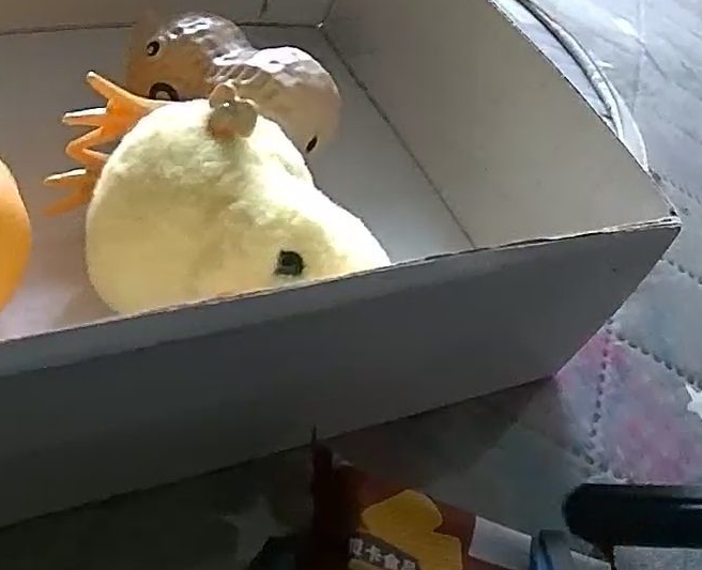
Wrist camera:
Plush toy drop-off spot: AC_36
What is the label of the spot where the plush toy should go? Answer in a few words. AC_36
Could you estimate how far the white cardboard box at <185, 382> is from the camera, in cm? Around 13.5 centimetres.
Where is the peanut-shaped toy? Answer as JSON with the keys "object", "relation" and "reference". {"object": "peanut-shaped toy", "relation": "in", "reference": "box"}
What is the distance between the camera and the yellow plush chick at <207, 221>, in cm? Around 16.1 centimetres.
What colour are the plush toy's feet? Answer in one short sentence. The plush toy's feet are orange.
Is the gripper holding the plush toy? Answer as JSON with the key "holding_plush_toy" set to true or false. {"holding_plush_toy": false}
For this image, determine the depth of the brown toy at <271, 72>. Give it in cm. Around 21.0 centimetres.
Roughly how far is the yellow plush chick at <207, 221> from the white cardboard box at <185, 382> in the actual scene, in cm? Around 3.9 centimetres.
